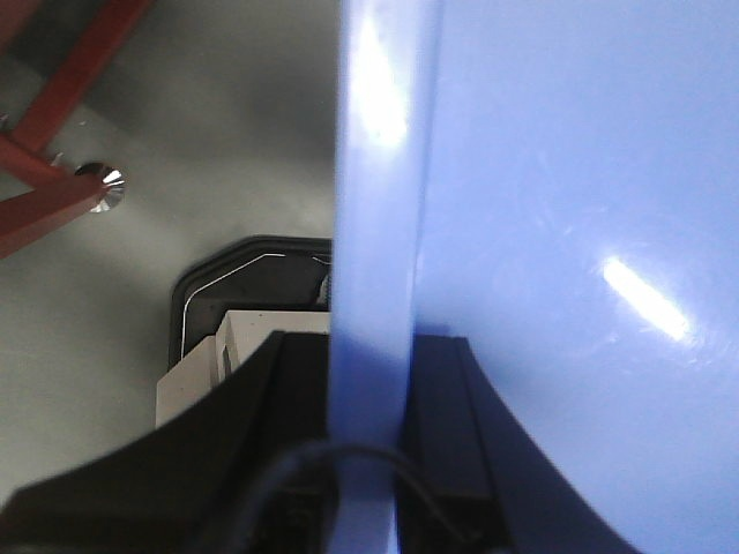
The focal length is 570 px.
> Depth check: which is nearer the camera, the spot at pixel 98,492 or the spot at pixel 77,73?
That's the spot at pixel 98,492.
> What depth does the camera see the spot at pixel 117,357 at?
The spot at pixel 117,357 sits about 960 mm away.
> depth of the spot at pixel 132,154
It's 992 mm away.
